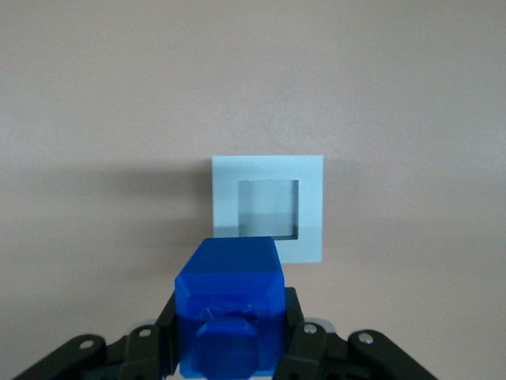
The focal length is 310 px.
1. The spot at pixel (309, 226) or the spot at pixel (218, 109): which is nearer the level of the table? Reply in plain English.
The one that's lower is the spot at pixel (218, 109).
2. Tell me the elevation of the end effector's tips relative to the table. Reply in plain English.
To bring its tips level with the table, the hand must descend 6.8 inches.
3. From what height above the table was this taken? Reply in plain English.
The camera is 12.7 inches above the table.
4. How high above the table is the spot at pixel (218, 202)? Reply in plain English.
Measured up from the table, the spot at pixel (218, 202) is at 3.2 inches.
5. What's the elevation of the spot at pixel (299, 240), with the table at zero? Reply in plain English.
Measured up from the table, the spot at pixel (299, 240) is at 3.1 inches.
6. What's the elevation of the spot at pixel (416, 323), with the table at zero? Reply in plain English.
Measured up from the table, the spot at pixel (416, 323) is at 0.0 inches.
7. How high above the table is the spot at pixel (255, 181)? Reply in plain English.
Measured up from the table, the spot at pixel (255, 181) is at 2.9 inches.
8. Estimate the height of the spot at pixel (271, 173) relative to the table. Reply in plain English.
Relative to the table, the height of the spot at pixel (271, 173) is 3.1 inches.
